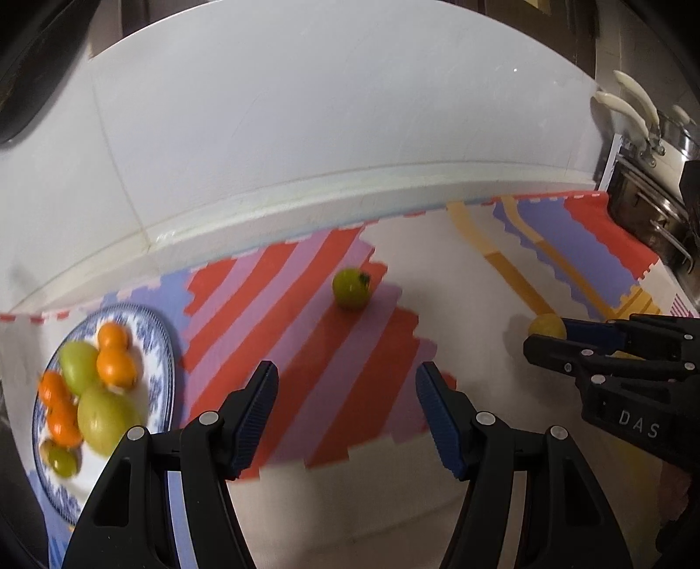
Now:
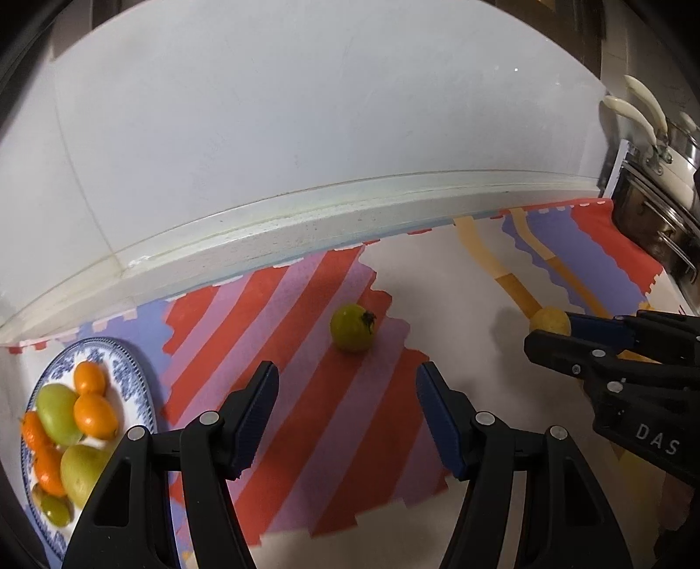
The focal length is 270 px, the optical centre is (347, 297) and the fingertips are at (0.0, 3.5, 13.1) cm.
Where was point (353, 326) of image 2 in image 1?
[351, 285]
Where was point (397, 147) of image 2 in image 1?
[395, 141]
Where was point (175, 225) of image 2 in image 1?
[200, 205]
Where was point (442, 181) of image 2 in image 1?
[437, 171]
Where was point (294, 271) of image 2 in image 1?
[302, 246]
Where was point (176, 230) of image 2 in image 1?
[200, 209]
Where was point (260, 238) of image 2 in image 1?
[274, 217]
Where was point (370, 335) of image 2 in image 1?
[366, 292]
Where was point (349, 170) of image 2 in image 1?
[351, 160]
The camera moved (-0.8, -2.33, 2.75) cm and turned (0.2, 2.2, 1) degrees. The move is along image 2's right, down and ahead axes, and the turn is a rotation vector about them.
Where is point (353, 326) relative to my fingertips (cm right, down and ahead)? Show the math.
Match in image 1: (351, 285)
Lens distortion: small
With the camera's turn undone = (351, 285) rotated by (-0.2, -2.2, -1) degrees = (340, 286)
Parallax in y = 286 − 326 = -40 px
Pixels from centre = 286 − 297 = -11 px
Depth = (focal length × move down − pixels from centre × move ahead) ÷ parallax = (270 × (-2.33) − (-11) × 2.75) ÷ (-40) = (-629.1 − (-30.25)) ÷ (-40) = -598.85 ÷ (-40) = 15.0 cm
Right of the camera = (x − centre x) × depth ÷ focal length = (353 − 347) × 15.0 ÷ 270 = 0.3 cm
Down from the camera = (y − centre y) × depth ÷ focal length = (326 − 297) × 15.0 ÷ 270 = 1.6 cm
From the fingertips = (right, down, depth) − fingertips = (0.3, 1.6, 15.0) − (0.0, 3.5, 13.1) = (0.3, -1.9, 1.9) cm
Is that point where the fingertips would close? no
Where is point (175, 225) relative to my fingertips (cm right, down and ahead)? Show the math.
Match in image 1: (200, 205)
Lens distortion: too large to triangulate
Estimated depth ≈ 16.7 cm
Right of the camera ≈ -12.9 cm
Down from the camera ≈ -5.4 cm
From the fingertips = (right, down, depth) − fingertips = (-12.9, -5.4, 16.7) − (0.0, 3.5, 13.1) = (-12.9, -8.9, 3.6) cm
Is that point where the fingertips would close? no
